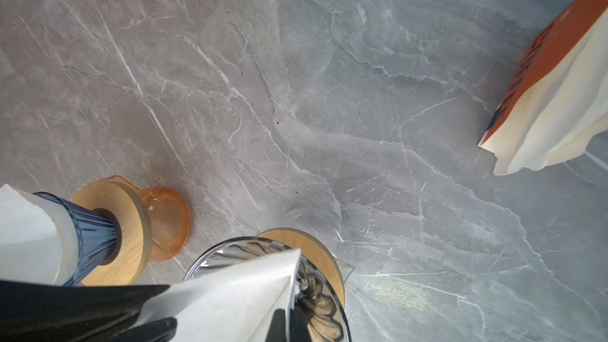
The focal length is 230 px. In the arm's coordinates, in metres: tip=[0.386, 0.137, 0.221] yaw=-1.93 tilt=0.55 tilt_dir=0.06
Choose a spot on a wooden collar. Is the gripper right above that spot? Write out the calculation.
Wooden collar: pixel (320, 254)
Going straight down, the gripper lands at: (304, 286)
Offset right in the picture ≈ 0.003 m
Offset up in the picture ≈ 0.006 m
Picture right, in the arm's axes = (cos(yaw), sin(yaw)) = (cos(-1.93), sin(-1.93)) = (-0.352, -0.936)
Picture up, in the arm's axes = (-sin(yaw), cos(yaw)) = (0.936, -0.352)
Move = offset right × picture right + offset up × picture up = 0.003 × (-0.352, -0.936) + 0.006 × (0.936, -0.352) = (0.005, -0.005) m
Target = tip + move = (0.386, 0.137) + (0.005, -0.005) = (0.391, 0.132) m
Distance to move = √(0.005² + (-0.005)²) = 0.007 m
Lined up (within 0.02 m)? 0.007 < 0.02, so yes
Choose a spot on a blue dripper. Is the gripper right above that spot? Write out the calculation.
Blue dripper: pixel (86, 230)
Going straight down, the gripper lands at: (304, 286)
Offset right in the picture ≈ -0.212 m
Offset up in the picture ≈ 0.020 m
Picture right, in the arm's axes = (cos(yaw), sin(yaw)) = (cos(-1.93), sin(-1.93)) = (-0.352, -0.936)
Picture up, in the arm's axes = (-sin(yaw), cos(yaw)) = (0.936, -0.352)
Move = offset right × picture right + offset up × picture up = -0.212 × (-0.352, -0.936) + 0.020 × (0.936, -0.352) = (0.093, 0.191) m
Target = tip + move = (0.386, 0.137) + (0.093, 0.191) = (0.479, 0.328) m
Distance to move = √(0.093² + 0.191²) = 0.212 m
Lined up (within 0.02 m)? 0.212 ≥ 0.02, so no
